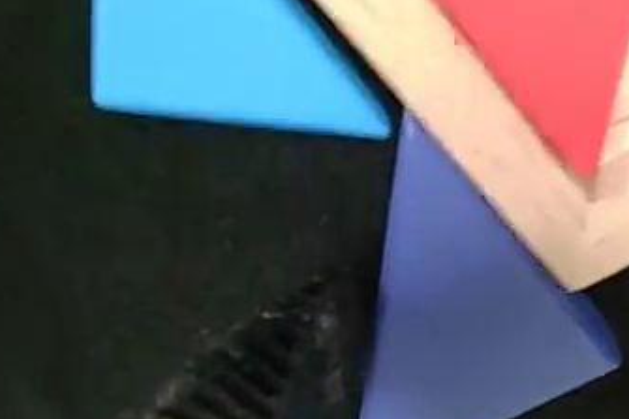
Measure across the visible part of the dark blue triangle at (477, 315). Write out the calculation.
Actual size ≈ 3.5 cm
Opposite edges: (378, 301), (612, 335)
Size in pixels = sqrt((612 - 378)^2 + (335 - 301)^2) = 236 px
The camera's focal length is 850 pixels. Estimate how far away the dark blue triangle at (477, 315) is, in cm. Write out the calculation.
Distance from the camera = focal length * actual size / size in pixels = 850 * 3.5 / 236 = 12.6 cm
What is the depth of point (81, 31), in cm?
10.8
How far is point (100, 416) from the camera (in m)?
0.141
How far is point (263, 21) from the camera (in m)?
0.098
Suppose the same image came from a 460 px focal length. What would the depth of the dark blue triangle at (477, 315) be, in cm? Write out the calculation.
Distance from the camera = focal length * actual size / size in pixels = 460 * 3.5 / 236 = 6.8 cm
